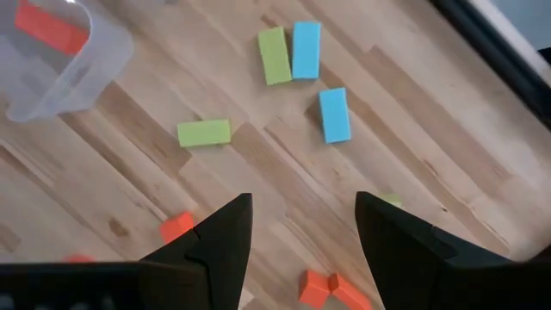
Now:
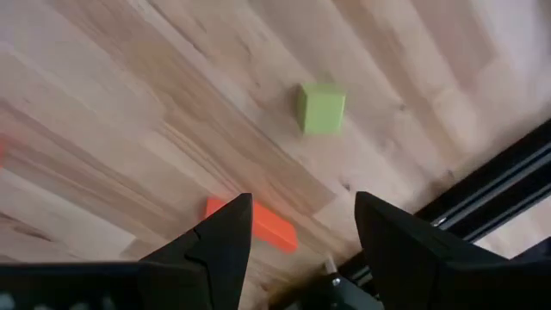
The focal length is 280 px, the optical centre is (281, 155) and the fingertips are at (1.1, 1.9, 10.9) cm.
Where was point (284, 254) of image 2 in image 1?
out of view
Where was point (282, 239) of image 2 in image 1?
[359, 305]
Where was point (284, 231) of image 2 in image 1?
[361, 299]
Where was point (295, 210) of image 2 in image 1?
[368, 285]
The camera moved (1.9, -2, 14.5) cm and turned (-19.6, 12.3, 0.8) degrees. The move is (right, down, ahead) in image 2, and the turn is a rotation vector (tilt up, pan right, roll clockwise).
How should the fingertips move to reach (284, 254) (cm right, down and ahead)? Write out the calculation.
Same point in image 1: out of view, so can't triangulate
Estimated depth ≈ 31.6 cm
Right of the camera = (x - centre x) × depth / focal length = (284 - 281) × 31.6 / 280 = 0.3 cm
Down from the camera = (y - centre y) × depth / focal length = (254 - 155) × 31.6 / 280 = 11.2 cm
From the fingertips = (right, down, depth) - fingertips = (0.3, 11.2, 31.6) - (1.1, 1.9, 10.9) = (-0.8, 9.3, 20.7) cm
Between the fingers? no
